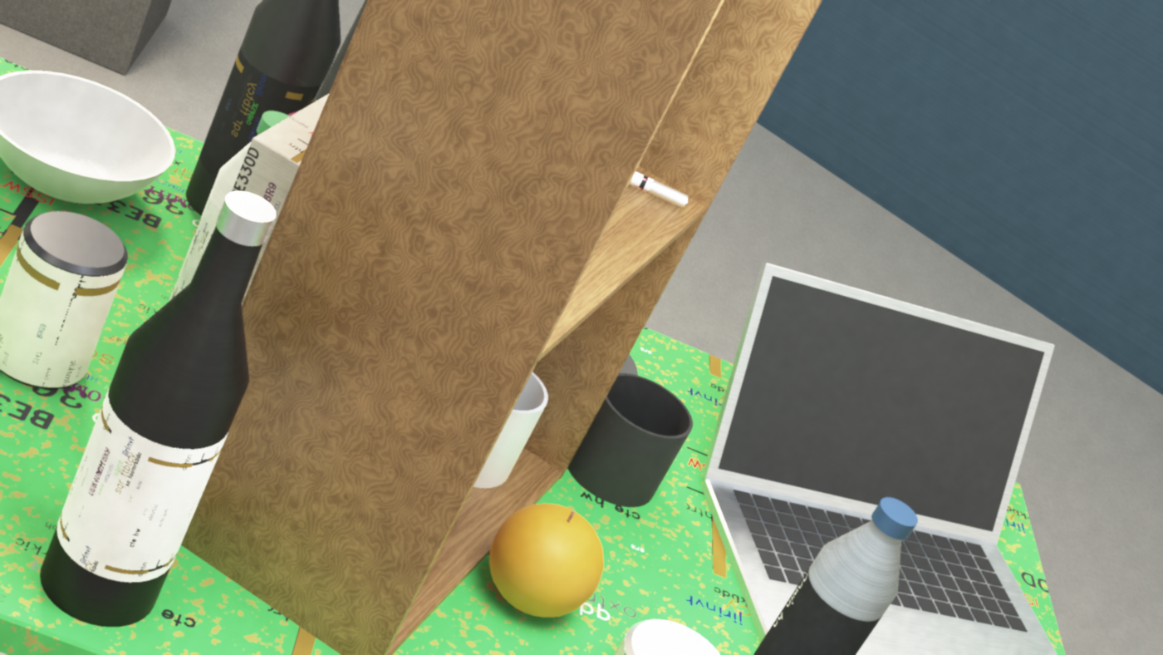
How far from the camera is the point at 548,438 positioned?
152.4 centimetres

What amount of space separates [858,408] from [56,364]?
2.290 ft

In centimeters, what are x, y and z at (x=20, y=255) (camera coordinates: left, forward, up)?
(39.0, 130.2, 5.0)

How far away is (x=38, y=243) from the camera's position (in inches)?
50.87

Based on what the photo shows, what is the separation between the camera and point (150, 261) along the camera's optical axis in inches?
60.51

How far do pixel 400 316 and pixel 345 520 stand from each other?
0.155 meters

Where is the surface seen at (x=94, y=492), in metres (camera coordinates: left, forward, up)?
(0.295, 1.136, -0.100)

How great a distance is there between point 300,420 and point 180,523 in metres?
0.101

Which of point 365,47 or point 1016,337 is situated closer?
point 365,47

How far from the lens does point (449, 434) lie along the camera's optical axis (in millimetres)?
1161

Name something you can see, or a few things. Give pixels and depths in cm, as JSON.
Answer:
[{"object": "can", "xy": [58, 298], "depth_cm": 130.0}, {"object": "laptop", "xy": [870, 433], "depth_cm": 166.3}]

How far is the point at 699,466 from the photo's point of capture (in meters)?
1.642

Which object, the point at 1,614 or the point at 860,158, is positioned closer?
the point at 1,614

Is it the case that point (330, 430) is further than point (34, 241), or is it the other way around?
point (34, 241)

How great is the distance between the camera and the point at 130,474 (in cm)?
112.0

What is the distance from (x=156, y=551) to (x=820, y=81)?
3.809 meters

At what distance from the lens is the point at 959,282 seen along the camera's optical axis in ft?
15.131

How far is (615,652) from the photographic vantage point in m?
1.356
